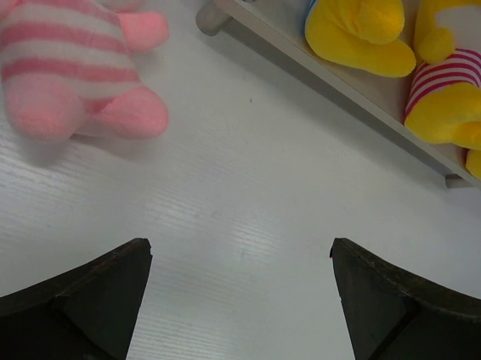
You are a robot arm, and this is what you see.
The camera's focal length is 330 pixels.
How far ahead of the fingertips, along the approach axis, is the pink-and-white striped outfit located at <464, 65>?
Roughly 9 inches ahead of the tips.
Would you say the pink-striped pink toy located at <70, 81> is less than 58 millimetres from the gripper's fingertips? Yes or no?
no
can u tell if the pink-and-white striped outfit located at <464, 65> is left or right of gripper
Right!
